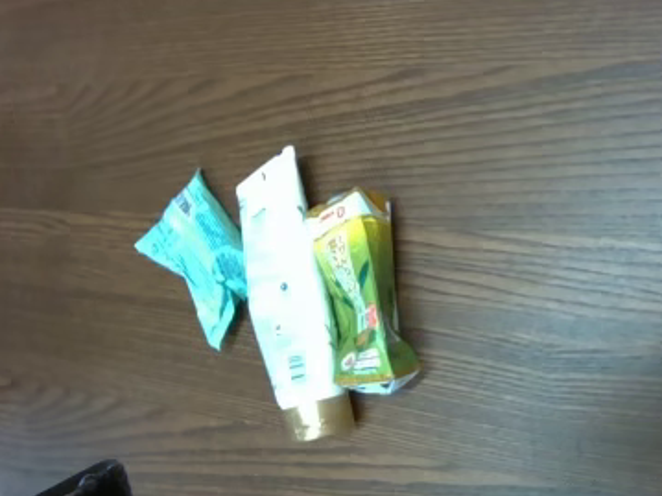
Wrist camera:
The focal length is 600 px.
### How deep is the gold cap relative to the fingertips, in the gripper's pointing direction? Round it. Tell me briefly.
About 26cm, forward only.

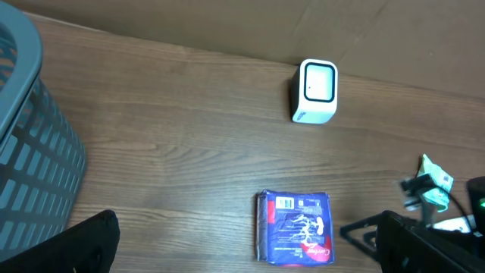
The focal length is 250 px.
### How deep is the grey basket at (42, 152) relative to the fingertips, in the gripper's pointing direction? Round it. Tell me briefly.
About 18cm, forward only.

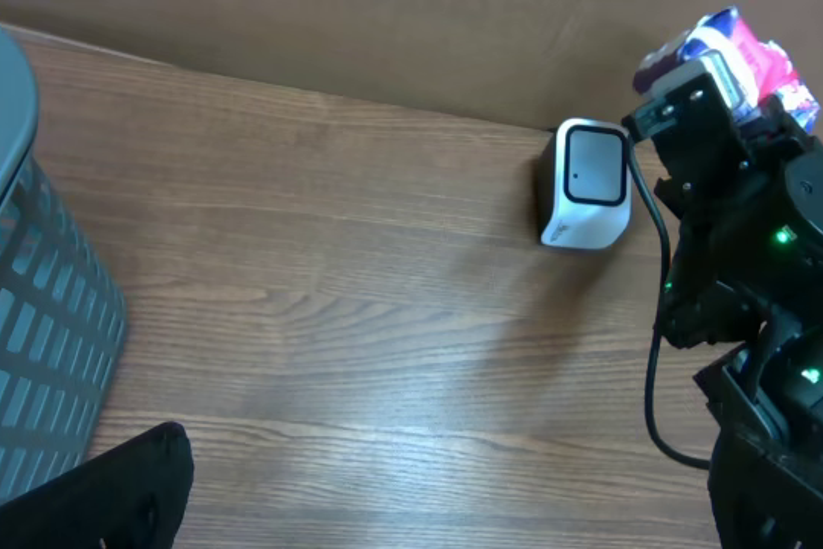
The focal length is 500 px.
### How deep is the grey basket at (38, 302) relative to the fingertips, in the gripper's pointing direction? Round it. Tell me briefly.
About 18cm, forward only.

